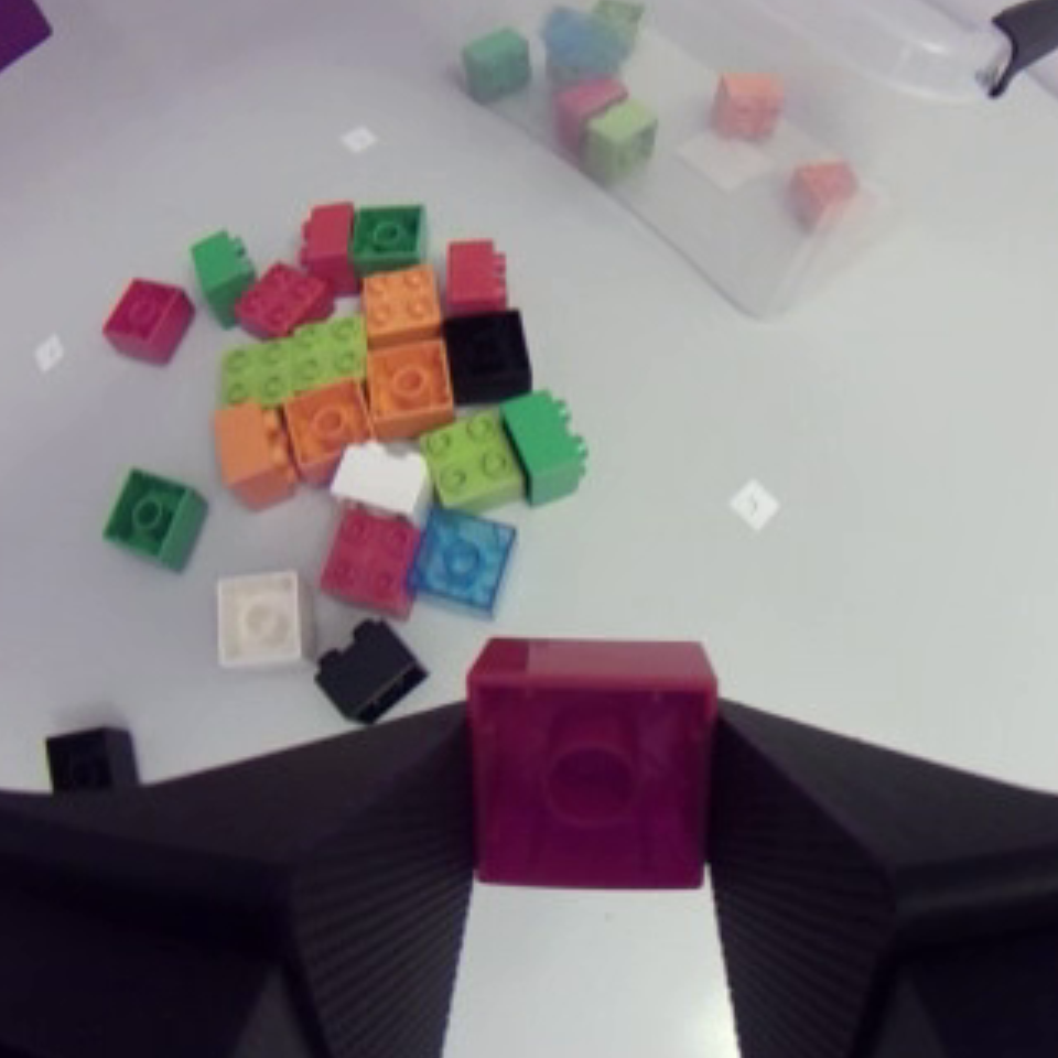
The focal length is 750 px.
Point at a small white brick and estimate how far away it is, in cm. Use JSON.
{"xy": [269, 619], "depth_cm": 24.7}
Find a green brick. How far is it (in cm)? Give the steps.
Pixel: (474, 467)
Edges: (458, 420), (487, 508)
Span in the image = √((487 - 458)² + (508 - 420)²) = 93 px
Real span ≈ 3.5 cm
Depth = focal length · real span / span in the image = 750 · 3.5 / 93 = 28.2 cm
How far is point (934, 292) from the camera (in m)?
0.348
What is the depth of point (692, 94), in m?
0.243
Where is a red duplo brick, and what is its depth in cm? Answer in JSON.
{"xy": [289, 295], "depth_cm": 29.5}
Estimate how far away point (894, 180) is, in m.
0.251
